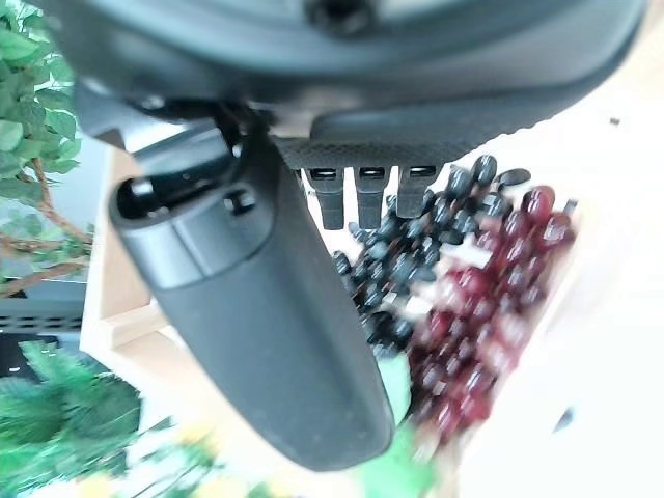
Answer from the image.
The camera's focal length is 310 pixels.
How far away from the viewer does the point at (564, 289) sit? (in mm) About 241mm from the camera.
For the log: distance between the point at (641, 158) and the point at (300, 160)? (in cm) Around 26.9cm, point to point.
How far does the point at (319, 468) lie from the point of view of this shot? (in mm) I'd say 106mm.
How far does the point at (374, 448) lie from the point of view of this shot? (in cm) Depth: 11.1cm.
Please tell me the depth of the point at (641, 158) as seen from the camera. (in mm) 223mm or so.
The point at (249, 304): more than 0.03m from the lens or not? Yes
